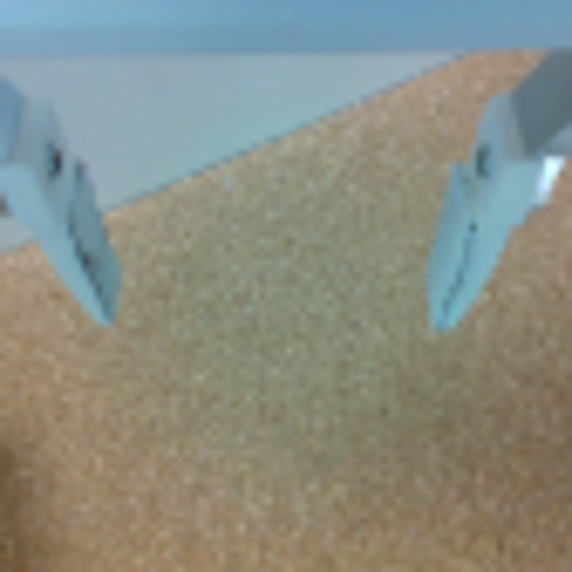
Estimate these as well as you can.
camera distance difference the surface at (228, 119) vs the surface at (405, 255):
7 cm.
